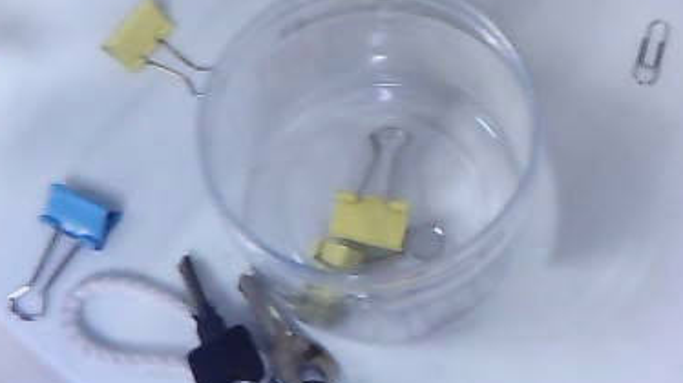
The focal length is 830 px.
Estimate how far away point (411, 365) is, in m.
0.269
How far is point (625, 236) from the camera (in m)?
0.277
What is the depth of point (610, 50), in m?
0.307
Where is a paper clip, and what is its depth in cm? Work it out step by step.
Pixel: (77, 219)
Edge pixels: (30, 320), (87, 198)
Apparent size = sqrt((87 - 30)^2 + (320 - 198)^2) = 135 px
Physical size ≈ 4.7 cm
Depth = focal length * physical size / apparent size = 830 * 4.7 / 135 = 28.9 cm
